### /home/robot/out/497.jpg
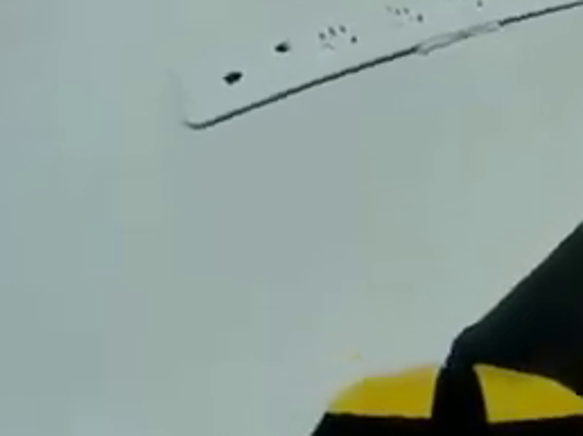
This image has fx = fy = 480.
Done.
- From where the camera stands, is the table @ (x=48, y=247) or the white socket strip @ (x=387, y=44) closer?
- The table
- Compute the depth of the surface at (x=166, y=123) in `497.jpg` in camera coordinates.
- 23.7 centimeters
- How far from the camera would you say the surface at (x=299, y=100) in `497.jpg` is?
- 22.7 centimeters
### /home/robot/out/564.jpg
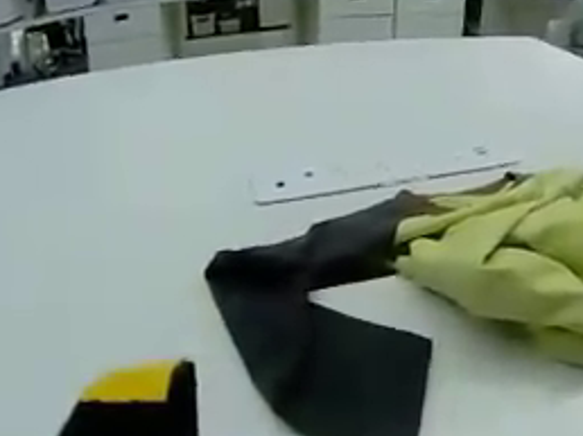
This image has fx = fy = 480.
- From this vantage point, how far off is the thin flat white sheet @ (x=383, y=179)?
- 47.9 centimeters
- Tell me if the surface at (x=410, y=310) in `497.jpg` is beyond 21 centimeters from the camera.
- No
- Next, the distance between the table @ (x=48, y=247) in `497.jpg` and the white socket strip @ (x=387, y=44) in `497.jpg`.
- 20.1 centimeters
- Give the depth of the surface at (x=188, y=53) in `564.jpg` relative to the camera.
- 398.9 centimeters
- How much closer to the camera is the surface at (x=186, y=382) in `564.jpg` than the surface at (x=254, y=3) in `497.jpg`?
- 19.3 centimeters
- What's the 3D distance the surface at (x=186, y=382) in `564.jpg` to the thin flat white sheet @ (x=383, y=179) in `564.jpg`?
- 39.4 centimeters
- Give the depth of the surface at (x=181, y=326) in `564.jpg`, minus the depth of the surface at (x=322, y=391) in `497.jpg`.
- 19.7 centimeters
